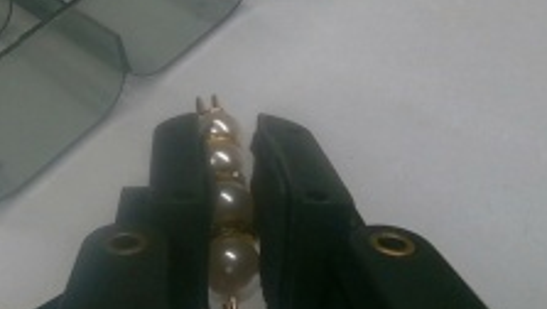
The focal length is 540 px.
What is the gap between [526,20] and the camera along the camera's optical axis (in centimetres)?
18.8

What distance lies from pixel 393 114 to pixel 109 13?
8.7 cm

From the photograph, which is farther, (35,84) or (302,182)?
(35,84)

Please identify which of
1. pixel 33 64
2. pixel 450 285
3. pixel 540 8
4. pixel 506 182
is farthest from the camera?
pixel 540 8

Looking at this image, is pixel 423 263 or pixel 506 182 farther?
pixel 506 182

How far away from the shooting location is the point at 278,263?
8.2 cm

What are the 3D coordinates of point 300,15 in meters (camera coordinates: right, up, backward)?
(0.009, 0.048, -0.188)

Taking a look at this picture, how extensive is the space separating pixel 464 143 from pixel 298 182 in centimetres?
9.0

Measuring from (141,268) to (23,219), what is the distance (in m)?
0.091

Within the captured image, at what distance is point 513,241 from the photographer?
5.61 inches

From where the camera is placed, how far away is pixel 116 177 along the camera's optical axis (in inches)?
5.82

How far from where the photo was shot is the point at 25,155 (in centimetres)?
14.8

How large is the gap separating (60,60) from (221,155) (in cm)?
6.2

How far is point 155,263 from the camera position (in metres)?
0.067

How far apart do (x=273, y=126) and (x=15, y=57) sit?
0.213 feet

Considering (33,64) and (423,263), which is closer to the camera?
(423,263)

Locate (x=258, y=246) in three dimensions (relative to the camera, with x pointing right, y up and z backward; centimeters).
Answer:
(-0.3, -1.6, -9.3)

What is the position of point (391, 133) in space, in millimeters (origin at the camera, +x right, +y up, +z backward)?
(33, 6, -160)

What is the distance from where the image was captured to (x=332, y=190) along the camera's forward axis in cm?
8.3

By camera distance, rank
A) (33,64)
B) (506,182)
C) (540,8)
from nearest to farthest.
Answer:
1. (33,64)
2. (506,182)
3. (540,8)

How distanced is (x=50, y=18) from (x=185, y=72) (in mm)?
56

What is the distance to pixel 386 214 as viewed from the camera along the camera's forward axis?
145mm

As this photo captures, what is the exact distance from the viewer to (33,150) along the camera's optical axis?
5.90 inches
